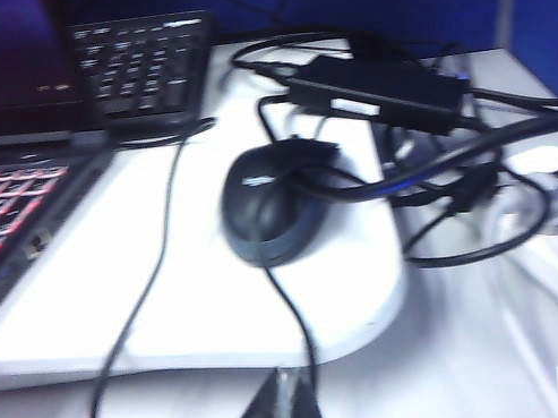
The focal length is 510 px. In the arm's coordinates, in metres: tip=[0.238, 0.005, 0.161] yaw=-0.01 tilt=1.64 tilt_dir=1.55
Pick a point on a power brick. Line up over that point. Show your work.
Power brick: at (379, 91)
Where the gripper would land: below the picture
Gap right in the picture ≈ 0.031 m
Gap up in the picture ≈ 0.293 m
Picture right, in the arm's axes = (cos(yaw), sin(yaw)) = (cos(-0.01), sin(-0.01)) = (1.000, -0.010)
Picture up, in the arm's axes = (-sin(yaw), cos(yaw)) = (0.010, 1.000)
Move = gap right × picture right + gap up × picture up = 0.031 × (1.000, -0.010) + 0.293 × (0.010, 1.000) = (0.034, 0.293) m
Goal = tip + move = (0.238, 0.005) + (0.034, 0.293) = (0.272, 0.298) m
Distance to move = √(0.034² + 0.293²) = 0.295 m
Lined up before the move (within 0.02 m)? 0.295 ≥ 0.02, so no
